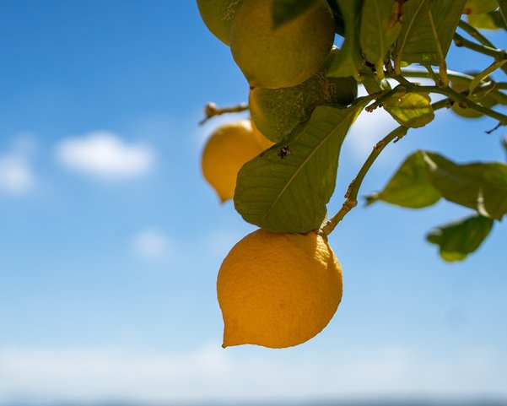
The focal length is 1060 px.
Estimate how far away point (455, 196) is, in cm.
57.5
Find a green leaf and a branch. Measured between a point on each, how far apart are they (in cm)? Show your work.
Green leaf: pixel (295, 174), depth ~ 58.5 cm
Branch: pixel (359, 180), depth ~ 61.6 cm
Gap across the image ~ 3.8 cm
Depth gap = 61.6 - 58.5 = 3.1 cm
Straight-line distance = sqrt(gap across the image**2 + depth gap**2) = sqrt(3.8**2 + 3.1**2) = 4.9 cm
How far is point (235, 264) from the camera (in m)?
0.595
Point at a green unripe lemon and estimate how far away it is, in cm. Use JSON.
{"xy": [297, 103], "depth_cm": 57.6}
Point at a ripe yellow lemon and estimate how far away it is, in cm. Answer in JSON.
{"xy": [277, 289], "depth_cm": 58.1}
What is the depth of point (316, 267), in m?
0.590
